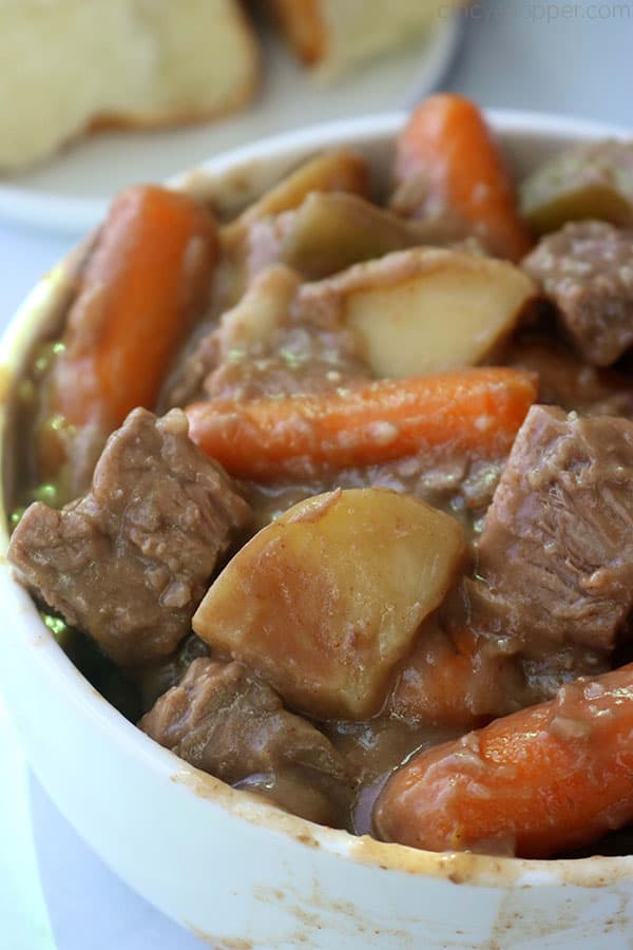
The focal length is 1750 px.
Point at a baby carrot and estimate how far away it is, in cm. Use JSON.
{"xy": [364, 421], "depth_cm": 27.4}
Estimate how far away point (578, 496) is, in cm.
24.9
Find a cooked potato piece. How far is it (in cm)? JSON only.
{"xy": [332, 596], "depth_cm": 24.5}
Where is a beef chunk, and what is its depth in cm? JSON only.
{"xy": [133, 539], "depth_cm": 25.7}
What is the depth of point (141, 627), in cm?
25.5
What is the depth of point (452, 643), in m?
0.252
